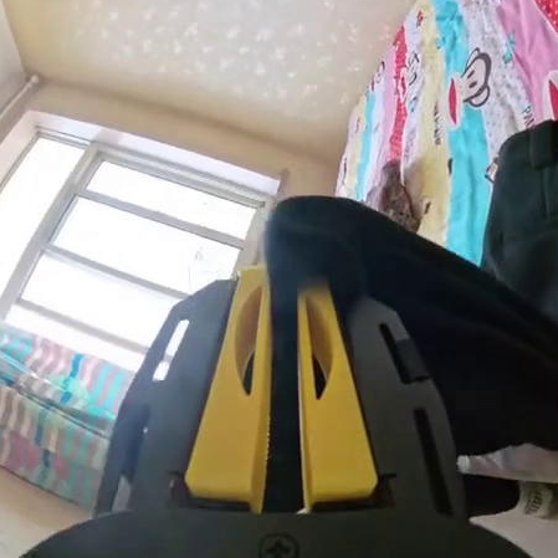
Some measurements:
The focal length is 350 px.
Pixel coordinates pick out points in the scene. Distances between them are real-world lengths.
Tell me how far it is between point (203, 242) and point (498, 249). Around 1.92 meters
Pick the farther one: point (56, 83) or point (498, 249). Point (56, 83)
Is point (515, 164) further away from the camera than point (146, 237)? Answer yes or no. No
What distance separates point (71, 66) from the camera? Around 1.92 meters
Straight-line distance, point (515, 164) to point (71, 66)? Around 2.71 meters
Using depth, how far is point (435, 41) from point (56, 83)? Around 2.62 meters
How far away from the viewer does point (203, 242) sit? Around 2.13 meters
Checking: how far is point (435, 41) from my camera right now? Around 0.87 meters
